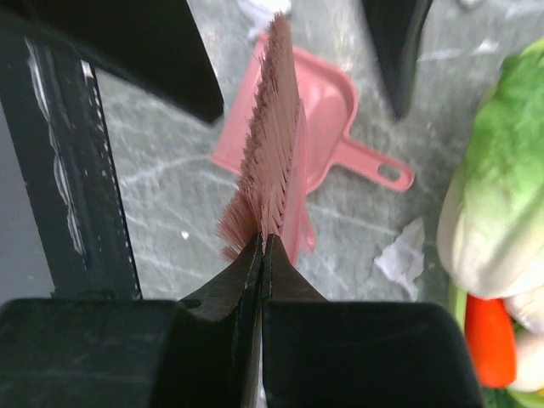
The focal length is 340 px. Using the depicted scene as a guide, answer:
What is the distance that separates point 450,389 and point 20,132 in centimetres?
49.5

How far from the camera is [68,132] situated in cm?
38.9

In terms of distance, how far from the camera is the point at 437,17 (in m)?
0.330

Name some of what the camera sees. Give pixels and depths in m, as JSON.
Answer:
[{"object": "pink brush", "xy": [272, 127], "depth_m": 0.155}]

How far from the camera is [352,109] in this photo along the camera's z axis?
1.090 feet

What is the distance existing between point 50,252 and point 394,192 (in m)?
0.435

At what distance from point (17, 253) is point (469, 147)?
52.7 centimetres

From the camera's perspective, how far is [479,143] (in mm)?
227

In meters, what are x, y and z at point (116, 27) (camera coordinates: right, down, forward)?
(-0.051, -0.055, 0.105)

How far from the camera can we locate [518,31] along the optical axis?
32.7cm

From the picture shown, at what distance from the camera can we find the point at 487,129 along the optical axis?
0.725 ft

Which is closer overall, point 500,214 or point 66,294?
point 500,214

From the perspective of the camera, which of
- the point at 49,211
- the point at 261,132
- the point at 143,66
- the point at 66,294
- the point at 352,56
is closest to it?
the point at 143,66

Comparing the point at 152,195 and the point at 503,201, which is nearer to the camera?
the point at 503,201

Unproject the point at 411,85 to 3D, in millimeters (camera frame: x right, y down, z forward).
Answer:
(38, -33, 95)

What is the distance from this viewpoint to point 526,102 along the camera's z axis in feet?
0.679

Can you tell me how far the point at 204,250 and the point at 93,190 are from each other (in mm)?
153

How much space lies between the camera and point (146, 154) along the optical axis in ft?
1.278
